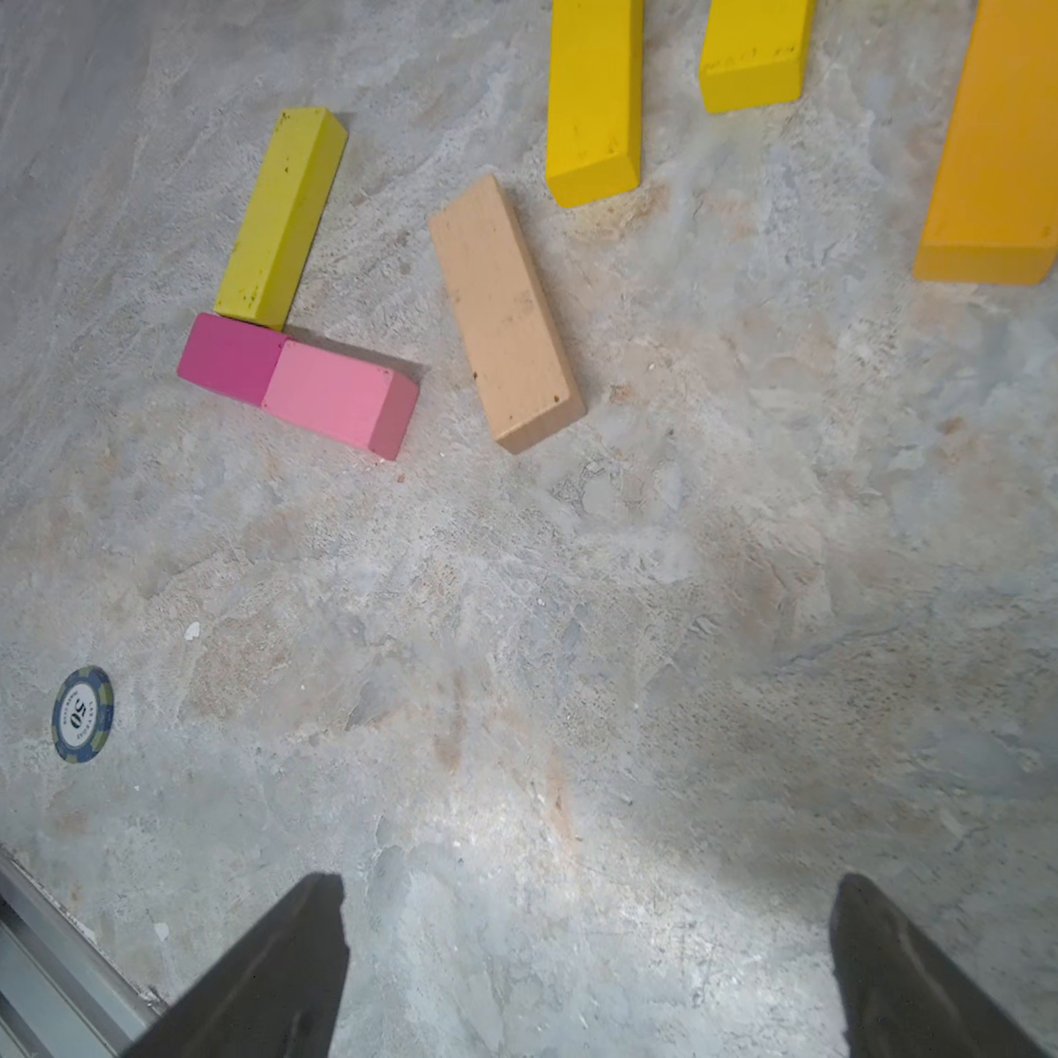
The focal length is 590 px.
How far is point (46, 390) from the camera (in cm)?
33.4
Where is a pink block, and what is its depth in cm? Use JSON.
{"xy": [332, 394], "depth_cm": 22.4}
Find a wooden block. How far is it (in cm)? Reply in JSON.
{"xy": [532, 398], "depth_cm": 19.0}
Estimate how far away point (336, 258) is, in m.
0.26
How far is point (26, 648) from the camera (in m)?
0.30
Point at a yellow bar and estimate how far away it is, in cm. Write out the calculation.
Position in the image: (309, 141)
Opposite edges: (247, 321), (319, 107)
Span in the image = √((319 − 247)² + (321 − 107)²) = 226 px
Real span ≈ 9.2 cm
Distance = focal length × real span ÷ span in the image = 590 × 9.2 ÷ 226 = 24.0 cm
